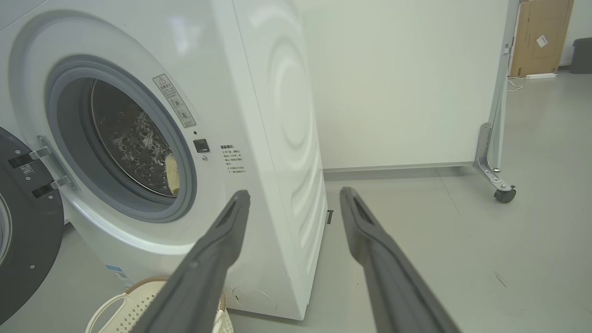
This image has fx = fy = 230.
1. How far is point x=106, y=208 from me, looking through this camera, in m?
0.513m
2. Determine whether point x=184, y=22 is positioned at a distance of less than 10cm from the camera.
no
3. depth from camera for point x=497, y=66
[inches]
29.1in
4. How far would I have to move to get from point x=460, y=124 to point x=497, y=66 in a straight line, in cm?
21.6cm
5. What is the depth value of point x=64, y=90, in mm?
379mm
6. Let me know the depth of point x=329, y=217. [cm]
84.9cm
